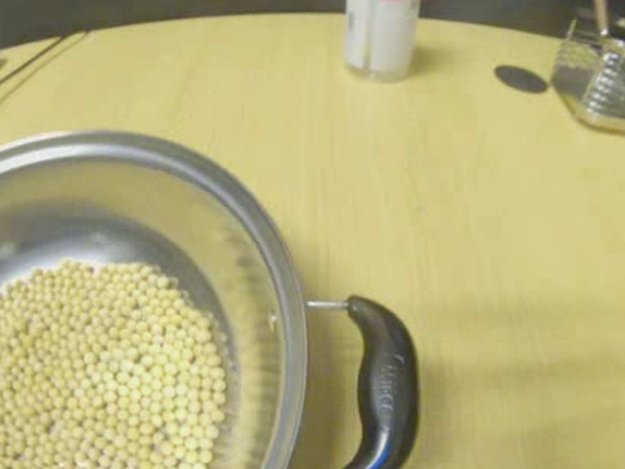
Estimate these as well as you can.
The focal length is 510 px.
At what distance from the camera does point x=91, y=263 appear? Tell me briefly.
I'd estimate 275 millimetres.
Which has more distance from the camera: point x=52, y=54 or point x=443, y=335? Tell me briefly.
point x=52, y=54
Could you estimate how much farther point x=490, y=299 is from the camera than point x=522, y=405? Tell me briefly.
Point x=490, y=299 is 46 millimetres farther back.
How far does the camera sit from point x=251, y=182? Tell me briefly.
Looks like 335 millimetres.
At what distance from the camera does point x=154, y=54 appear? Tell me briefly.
I'd say 485 millimetres.
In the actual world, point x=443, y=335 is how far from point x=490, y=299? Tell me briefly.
About 42 millimetres.
